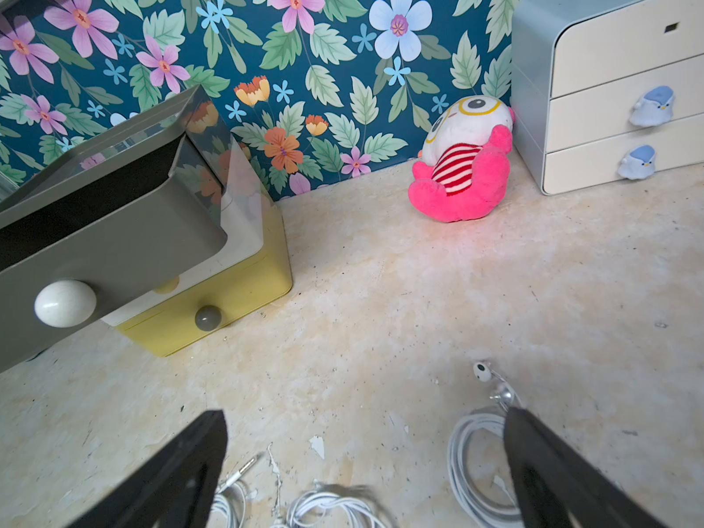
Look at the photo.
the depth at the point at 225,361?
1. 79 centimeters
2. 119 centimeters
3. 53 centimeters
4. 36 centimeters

4

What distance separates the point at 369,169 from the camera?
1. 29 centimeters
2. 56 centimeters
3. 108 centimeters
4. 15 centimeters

2

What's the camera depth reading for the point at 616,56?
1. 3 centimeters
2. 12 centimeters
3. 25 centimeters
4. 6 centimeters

3

